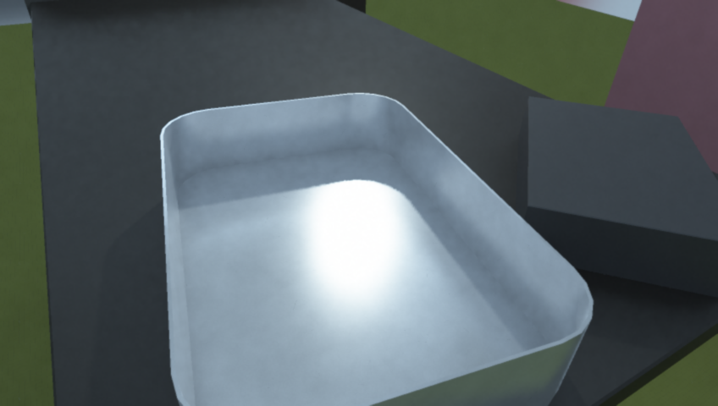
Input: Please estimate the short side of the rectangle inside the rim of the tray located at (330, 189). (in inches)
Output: 9.5 inches
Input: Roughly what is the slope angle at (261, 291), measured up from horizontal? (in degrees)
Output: 0 deg
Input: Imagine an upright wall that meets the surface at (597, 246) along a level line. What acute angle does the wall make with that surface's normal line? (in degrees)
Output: 90 deg
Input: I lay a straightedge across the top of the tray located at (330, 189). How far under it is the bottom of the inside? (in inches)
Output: 2.7 inches
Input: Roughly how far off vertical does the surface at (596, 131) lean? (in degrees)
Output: 90 deg
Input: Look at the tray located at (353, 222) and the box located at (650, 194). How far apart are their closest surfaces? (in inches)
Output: 1.2 inches
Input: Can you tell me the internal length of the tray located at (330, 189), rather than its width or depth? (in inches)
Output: 14.0 inches
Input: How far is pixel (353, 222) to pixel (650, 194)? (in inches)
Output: 10.3 inches
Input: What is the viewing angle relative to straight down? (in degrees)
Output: 55 deg
